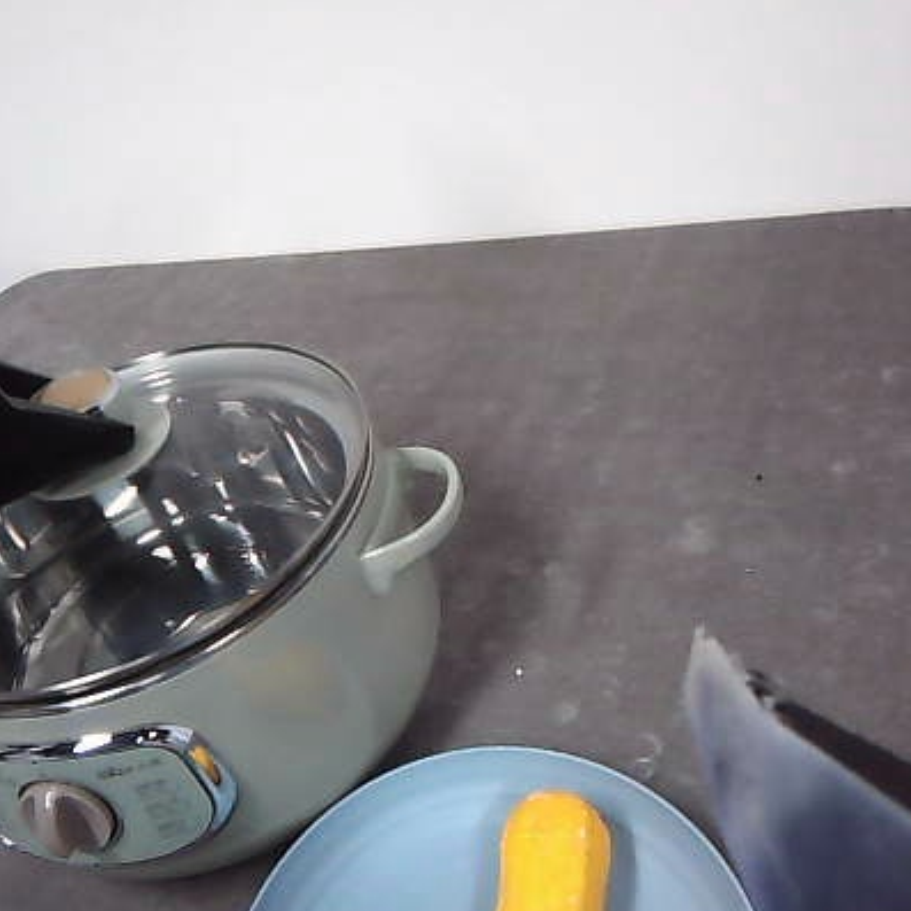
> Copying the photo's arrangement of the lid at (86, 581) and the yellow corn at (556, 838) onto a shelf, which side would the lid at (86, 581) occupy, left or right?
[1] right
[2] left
[2]
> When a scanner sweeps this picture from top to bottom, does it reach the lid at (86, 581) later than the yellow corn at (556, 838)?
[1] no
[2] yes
[1]
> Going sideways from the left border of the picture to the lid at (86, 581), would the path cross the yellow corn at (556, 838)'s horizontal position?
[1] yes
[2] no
[2]
